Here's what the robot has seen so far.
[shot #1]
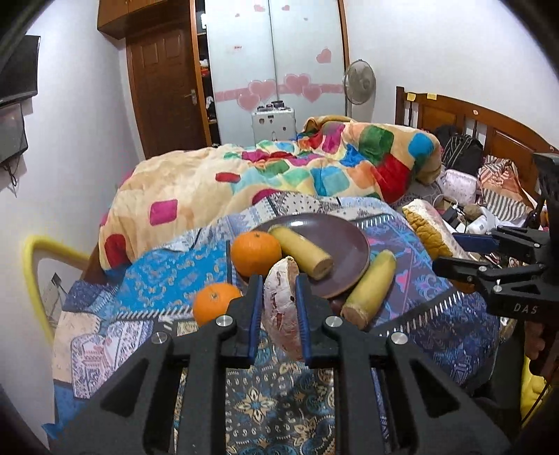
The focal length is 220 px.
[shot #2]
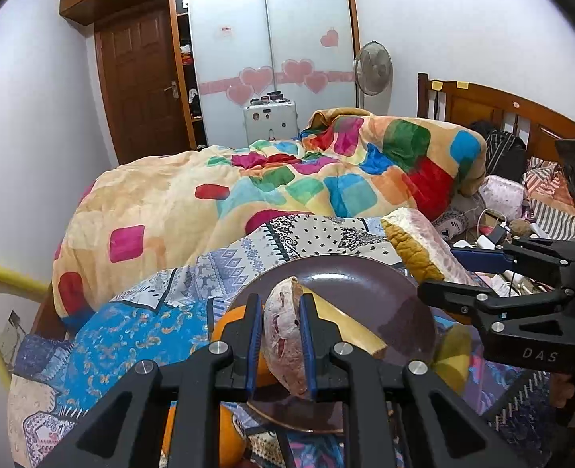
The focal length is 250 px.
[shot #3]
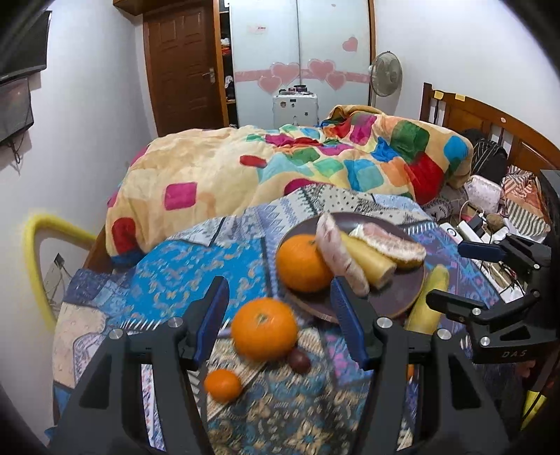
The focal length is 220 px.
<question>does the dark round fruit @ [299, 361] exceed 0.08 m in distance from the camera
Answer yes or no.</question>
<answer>Yes.</answer>
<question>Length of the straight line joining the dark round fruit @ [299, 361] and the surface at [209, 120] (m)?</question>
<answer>2.584 m.</answer>
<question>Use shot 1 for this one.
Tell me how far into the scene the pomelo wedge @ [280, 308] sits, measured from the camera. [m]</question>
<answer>0.102 m.</answer>
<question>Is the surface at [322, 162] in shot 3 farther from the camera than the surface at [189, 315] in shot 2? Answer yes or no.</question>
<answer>Yes.</answer>
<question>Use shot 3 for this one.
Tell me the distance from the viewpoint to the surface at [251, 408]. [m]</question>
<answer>0.137 m.</answer>
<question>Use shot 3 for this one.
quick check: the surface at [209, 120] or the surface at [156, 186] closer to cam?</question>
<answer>The surface at [156, 186].</answer>
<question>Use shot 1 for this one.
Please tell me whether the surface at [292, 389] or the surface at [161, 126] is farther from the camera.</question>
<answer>The surface at [161, 126].</answer>
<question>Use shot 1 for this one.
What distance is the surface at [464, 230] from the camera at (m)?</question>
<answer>0.499 m.</answer>
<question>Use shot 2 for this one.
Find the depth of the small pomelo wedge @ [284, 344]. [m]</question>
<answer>0.101 m.</answer>
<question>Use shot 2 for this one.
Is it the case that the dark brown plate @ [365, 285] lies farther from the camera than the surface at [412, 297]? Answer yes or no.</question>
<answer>Yes.</answer>
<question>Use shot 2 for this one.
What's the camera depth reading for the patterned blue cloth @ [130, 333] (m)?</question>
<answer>0.216 m.</answer>
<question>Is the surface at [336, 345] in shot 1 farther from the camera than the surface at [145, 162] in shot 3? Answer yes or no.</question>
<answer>No.</answer>
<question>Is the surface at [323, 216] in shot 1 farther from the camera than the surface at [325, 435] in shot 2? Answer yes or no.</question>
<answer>Yes.</answer>
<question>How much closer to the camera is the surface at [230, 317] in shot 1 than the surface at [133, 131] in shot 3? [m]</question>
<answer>1.609 m.</answer>
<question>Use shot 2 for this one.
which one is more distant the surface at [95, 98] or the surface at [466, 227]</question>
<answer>The surface at [95, 98].</answer>
